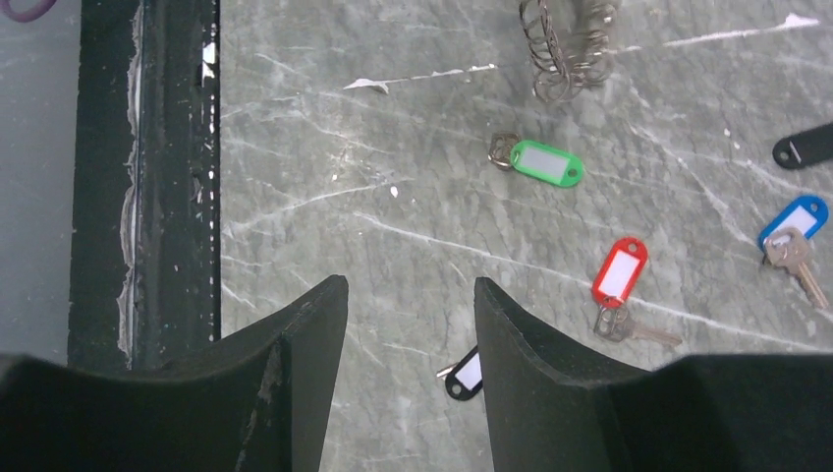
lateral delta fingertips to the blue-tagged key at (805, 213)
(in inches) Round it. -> right by 10 inches
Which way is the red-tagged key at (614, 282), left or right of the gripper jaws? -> right
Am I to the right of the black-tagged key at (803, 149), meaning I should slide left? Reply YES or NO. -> NO
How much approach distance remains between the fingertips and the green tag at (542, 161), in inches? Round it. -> 6 inches
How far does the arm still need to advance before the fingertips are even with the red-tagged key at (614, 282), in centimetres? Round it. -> 7 centimetres
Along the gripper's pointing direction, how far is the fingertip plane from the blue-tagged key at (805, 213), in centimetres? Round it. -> 10 centimetres
